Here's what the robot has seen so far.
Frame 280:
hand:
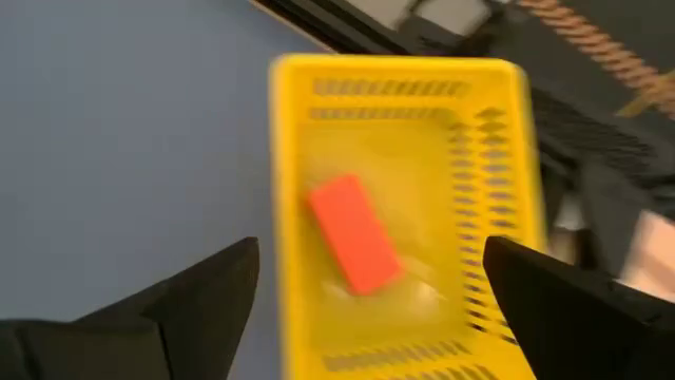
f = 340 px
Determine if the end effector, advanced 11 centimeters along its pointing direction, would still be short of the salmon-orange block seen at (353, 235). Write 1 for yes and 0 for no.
0
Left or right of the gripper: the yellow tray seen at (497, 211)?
right
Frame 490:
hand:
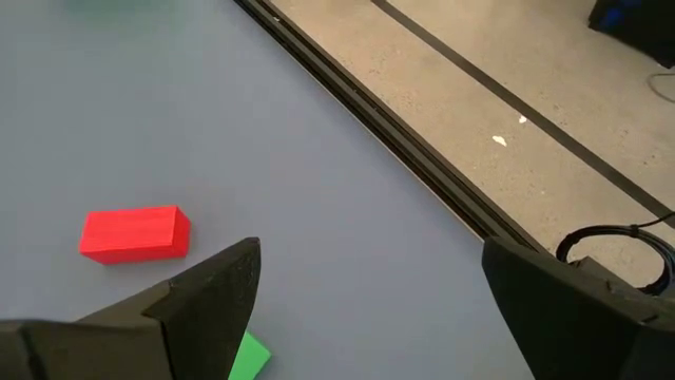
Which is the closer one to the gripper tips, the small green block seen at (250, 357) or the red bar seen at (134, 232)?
the small green block
